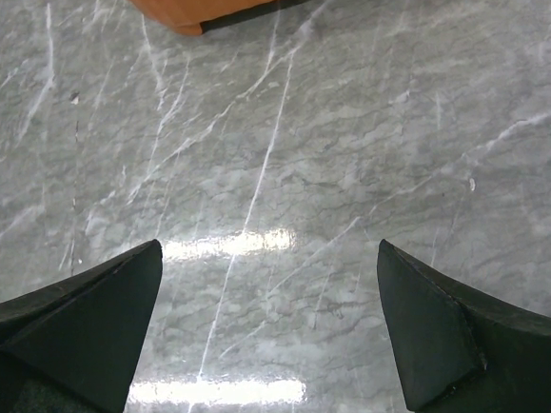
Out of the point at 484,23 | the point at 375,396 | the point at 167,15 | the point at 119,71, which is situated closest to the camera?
the point at 375,396

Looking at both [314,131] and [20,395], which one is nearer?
[20,395]

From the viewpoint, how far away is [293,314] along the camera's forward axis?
0.279 metres

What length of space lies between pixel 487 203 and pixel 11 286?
0.411 meters

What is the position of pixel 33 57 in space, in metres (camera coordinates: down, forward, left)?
(-0.157, 0.393, 0.254)

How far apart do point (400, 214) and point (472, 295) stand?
0.187m

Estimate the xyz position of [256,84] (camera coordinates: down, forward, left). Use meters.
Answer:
(-0.105, 0.321, 0.016)

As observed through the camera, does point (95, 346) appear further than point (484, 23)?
No

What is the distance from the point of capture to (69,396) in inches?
3.43

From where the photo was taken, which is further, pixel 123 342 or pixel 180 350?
pixel 180 350

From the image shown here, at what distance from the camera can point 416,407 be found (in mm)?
105

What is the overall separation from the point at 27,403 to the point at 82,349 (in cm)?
1.9

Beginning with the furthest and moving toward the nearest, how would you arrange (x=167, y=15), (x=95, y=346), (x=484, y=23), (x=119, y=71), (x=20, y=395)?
(x=119, y=71) > (x=167, y=15) > (x=484, y=23) > (x=95, y=346) > (x=20, y=395)

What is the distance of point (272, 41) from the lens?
325 millimetres

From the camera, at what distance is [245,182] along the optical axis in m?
0.307

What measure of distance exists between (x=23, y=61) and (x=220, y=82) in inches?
9.14

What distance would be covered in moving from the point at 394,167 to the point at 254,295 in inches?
5.68

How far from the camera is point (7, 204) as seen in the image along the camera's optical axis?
0.367 m

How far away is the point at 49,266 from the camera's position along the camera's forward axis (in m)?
0.341

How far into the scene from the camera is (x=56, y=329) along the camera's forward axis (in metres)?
0.082

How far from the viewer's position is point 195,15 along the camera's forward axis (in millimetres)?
308

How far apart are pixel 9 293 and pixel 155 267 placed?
29.1 cm

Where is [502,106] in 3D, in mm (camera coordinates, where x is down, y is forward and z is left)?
(-73, 268, -165)
